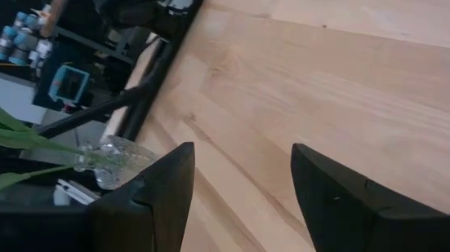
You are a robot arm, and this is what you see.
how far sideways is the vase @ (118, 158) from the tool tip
16.8 centimetres to the left.
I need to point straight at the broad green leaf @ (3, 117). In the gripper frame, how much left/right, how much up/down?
25.4 centimetres to the left, 5.9 centimetres down.
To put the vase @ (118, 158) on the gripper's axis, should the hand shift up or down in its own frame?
Down.
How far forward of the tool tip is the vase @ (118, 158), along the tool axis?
Roughly 25.4 centimetres.
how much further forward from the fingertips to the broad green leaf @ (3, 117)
Roughly 17.3 centimetres.
